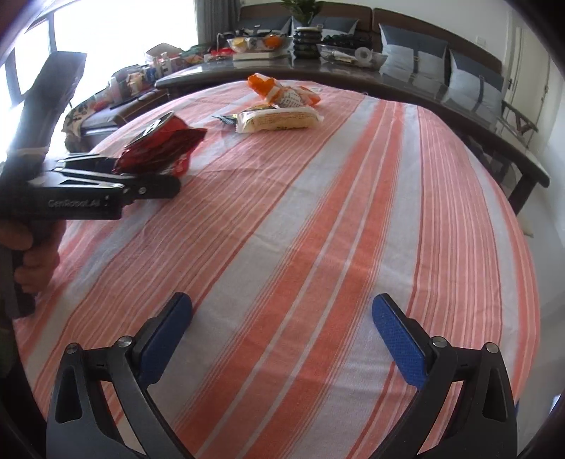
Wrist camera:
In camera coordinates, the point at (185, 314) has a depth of 9.9 centimetres.
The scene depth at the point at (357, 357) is 9.3 centimetres.
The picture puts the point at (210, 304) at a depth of 11.3 centimetres.
